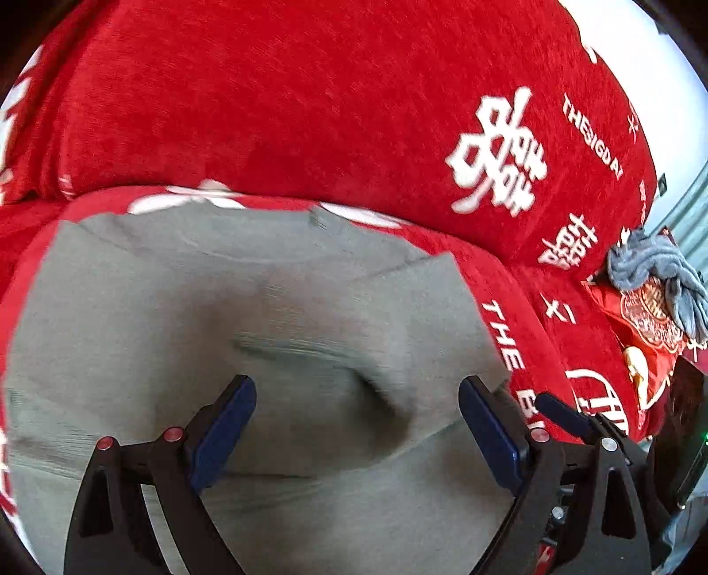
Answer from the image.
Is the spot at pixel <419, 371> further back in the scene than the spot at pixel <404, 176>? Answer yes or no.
no
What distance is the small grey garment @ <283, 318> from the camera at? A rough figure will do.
Roughly 19 centimeters from the viewpoint.
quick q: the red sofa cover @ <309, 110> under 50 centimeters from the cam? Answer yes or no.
yes
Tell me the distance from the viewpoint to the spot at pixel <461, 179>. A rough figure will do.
It's 30 centimeters away.
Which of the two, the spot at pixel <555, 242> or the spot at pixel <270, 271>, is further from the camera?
Looks like the spot at pixel <555, 242>.
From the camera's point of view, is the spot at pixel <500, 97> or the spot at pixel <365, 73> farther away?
My answer is the spot at pixel <500, 97>.
